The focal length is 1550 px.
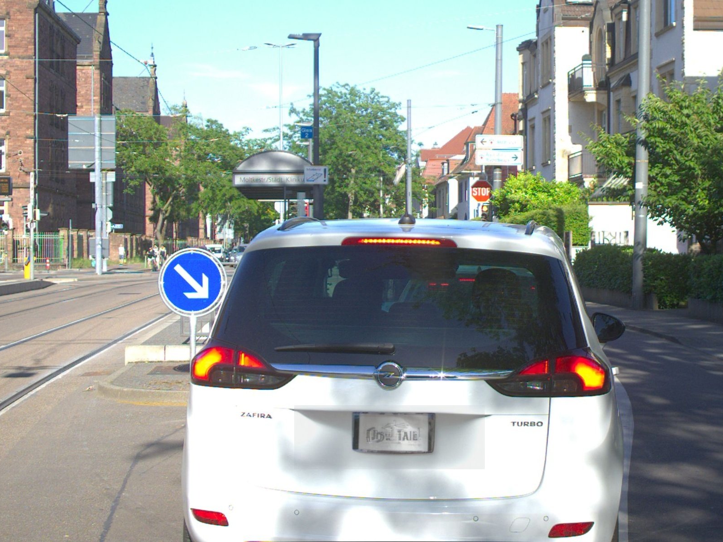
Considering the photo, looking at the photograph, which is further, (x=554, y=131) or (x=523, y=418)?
(x=554, y=131)

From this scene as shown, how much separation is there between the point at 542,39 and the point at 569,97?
8.76 meters

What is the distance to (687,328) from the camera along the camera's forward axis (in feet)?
90.5

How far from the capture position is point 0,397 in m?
15.3

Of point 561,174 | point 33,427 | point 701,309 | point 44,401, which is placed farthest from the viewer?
point 561,174

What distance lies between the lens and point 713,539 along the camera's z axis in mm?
8356

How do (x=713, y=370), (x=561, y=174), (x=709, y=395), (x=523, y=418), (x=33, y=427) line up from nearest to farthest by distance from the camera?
1. (x=523, y=418)
2. (x=33, y=427)
3. (x=709, y=395)
4. (x=713, y=370)
5. (x=561, y=174)

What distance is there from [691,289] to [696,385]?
16898mm

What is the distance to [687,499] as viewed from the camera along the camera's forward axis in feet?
31.6

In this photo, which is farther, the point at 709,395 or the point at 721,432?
the point at 709,395

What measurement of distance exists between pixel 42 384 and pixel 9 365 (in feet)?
8.86

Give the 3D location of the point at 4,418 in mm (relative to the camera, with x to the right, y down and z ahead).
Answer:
(-3137, 1294, 13670)

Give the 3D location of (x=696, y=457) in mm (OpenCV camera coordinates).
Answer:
(2529, 1402, 11662)

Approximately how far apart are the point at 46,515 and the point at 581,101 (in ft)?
196

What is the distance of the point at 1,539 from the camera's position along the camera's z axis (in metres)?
8.01

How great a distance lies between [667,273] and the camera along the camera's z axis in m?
34.0

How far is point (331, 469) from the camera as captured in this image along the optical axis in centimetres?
586

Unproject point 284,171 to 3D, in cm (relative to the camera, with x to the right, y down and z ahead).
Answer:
(-156, -200, 3143)

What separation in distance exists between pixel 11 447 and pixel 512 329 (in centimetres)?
655

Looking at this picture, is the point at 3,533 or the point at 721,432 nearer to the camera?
the point at 3,533

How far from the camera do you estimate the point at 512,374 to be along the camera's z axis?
5.82m

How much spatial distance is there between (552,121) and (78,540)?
64721 mm

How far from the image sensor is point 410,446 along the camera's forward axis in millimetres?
5824
